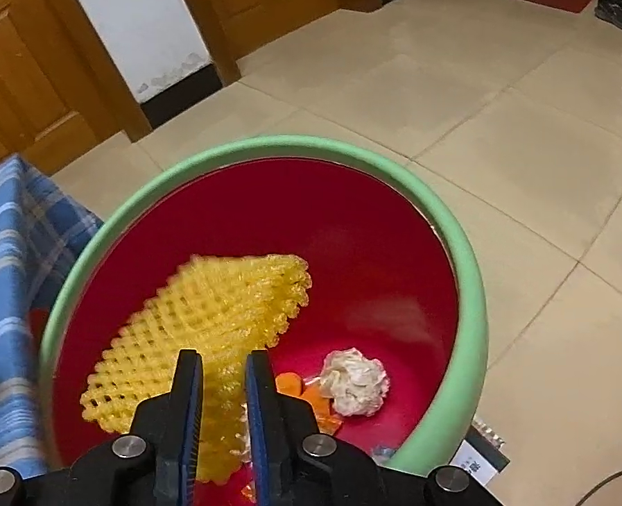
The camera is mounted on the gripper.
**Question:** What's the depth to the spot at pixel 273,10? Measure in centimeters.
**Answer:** 184.2 cm

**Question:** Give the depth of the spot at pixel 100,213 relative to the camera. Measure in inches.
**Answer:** 51.2 in

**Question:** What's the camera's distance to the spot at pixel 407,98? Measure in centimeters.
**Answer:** 128.6 cm

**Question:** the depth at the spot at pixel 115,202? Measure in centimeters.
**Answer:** 132.0 cm

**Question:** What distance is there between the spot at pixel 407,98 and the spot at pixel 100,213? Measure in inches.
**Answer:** 42.3 in

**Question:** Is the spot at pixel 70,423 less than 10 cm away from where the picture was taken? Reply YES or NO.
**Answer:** NO

